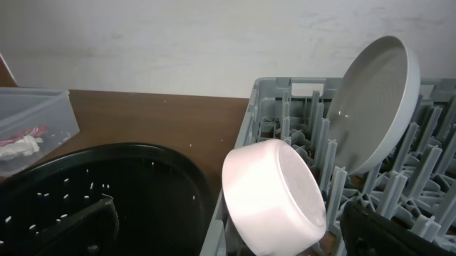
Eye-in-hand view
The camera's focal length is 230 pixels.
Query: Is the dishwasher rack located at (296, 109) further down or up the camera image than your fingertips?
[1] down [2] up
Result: 2
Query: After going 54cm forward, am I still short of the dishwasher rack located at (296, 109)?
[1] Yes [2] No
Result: 2
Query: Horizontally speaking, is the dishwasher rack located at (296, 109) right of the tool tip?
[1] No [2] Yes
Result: 2
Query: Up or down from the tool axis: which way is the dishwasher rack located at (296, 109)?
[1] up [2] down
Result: 2
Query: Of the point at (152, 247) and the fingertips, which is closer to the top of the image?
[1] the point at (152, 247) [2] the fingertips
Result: 2
